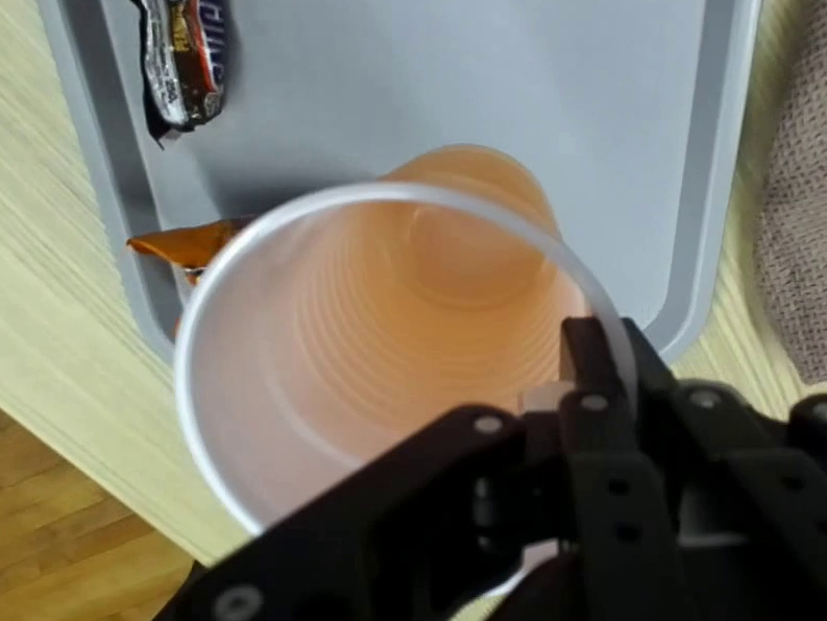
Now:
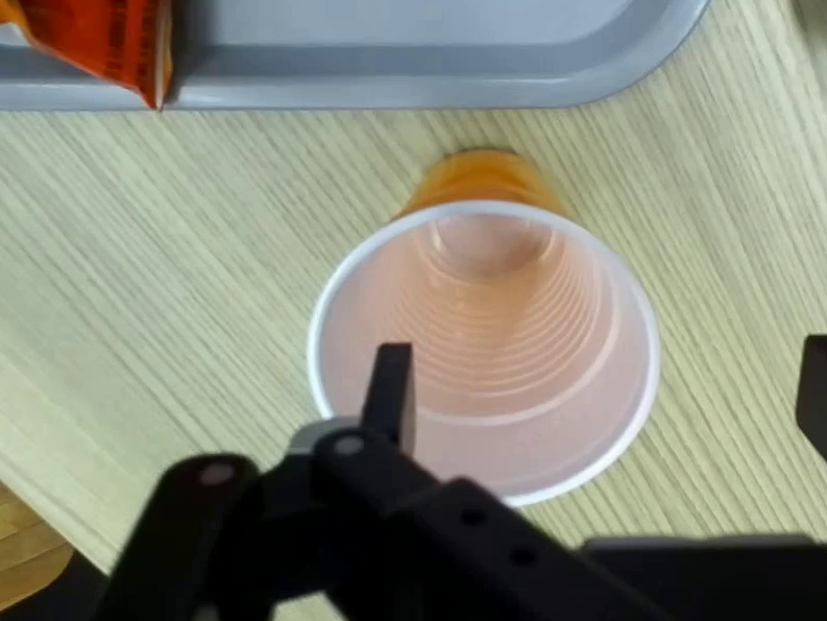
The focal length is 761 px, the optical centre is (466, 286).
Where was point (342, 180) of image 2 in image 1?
hidden
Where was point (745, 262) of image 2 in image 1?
hidden
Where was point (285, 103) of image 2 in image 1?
hidden
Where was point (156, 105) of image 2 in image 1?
hidden
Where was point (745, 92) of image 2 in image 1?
[721, 364]
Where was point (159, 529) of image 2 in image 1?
on the gripper
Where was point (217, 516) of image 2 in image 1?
on the gripper
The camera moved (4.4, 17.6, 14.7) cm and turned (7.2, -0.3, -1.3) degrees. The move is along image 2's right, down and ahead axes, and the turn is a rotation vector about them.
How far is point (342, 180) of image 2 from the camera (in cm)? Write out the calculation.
Match in image 1: hidden, so can't triangulate
Depth by eye ≈ 30.1 cm
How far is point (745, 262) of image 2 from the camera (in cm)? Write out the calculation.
Match in image 1: hidden, so can't triangulate
Depth by eye ≈ 31.3 cm
